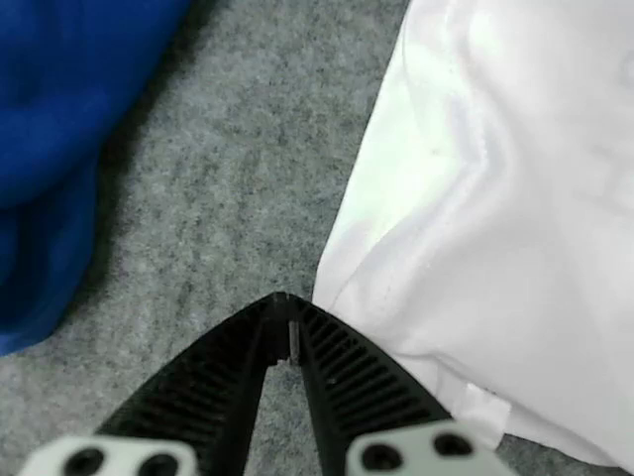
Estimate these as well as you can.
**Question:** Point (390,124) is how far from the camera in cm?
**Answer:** 13.5 centimetres

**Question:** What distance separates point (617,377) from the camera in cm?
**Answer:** 13.3 centimetres

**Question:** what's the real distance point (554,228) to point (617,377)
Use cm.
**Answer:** 4.8 centimetres

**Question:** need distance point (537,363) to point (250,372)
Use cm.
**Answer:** 8.6 centimetres

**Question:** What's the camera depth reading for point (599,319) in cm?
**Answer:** 13.2 centimetres

